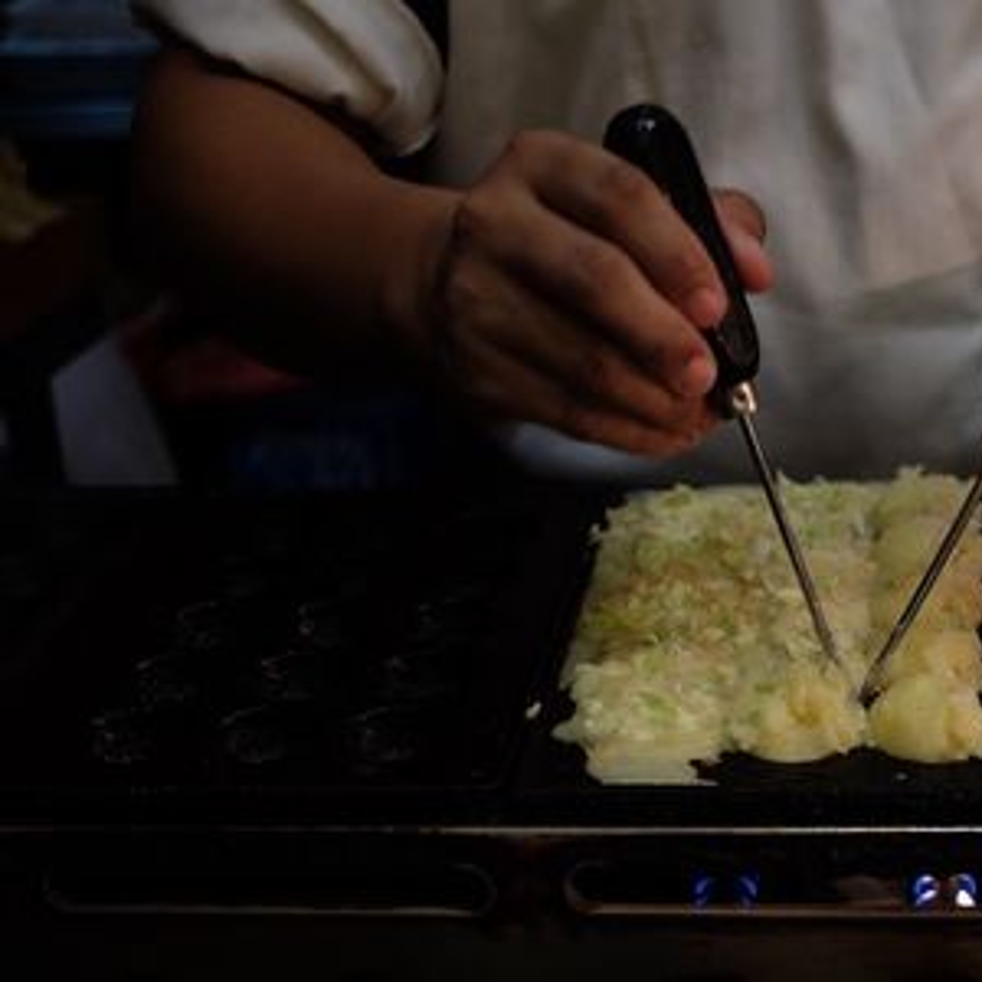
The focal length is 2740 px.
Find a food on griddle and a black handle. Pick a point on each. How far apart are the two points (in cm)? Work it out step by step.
Food on griddle: at (757, 643), depth ≈ 93.0 cm
Black handle: at (698, 214), depth ≈ 88.5 cm
Gap in the image plane ≈ 14.2 cm
Depth gap = 93.0 - 88.5 = 4.5 cm
Distance = √(gap in the image plane² + depth gap²) = √(14.2² + 4.5²) = 14.9 cm
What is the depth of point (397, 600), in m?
0.953
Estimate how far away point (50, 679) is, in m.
0.913
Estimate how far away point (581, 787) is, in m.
0.841
